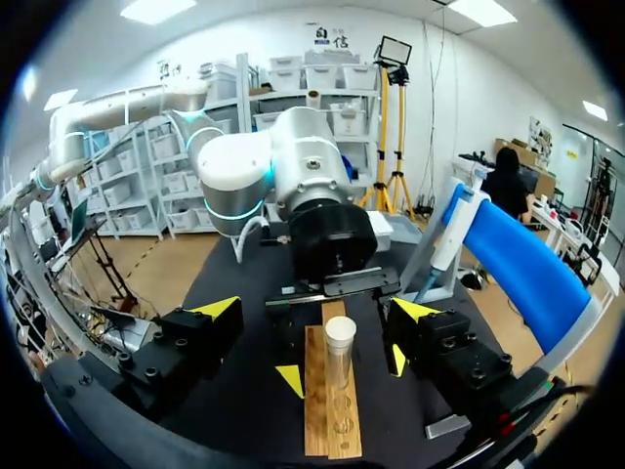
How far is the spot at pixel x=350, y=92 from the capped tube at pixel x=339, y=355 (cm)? 180.3
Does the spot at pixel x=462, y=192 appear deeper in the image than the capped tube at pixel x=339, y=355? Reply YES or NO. YES
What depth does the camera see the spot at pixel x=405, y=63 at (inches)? 45.8
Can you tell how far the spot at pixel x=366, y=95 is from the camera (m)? 1.437
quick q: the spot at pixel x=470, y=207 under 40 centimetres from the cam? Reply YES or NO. YES
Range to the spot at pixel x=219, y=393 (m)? 0.229
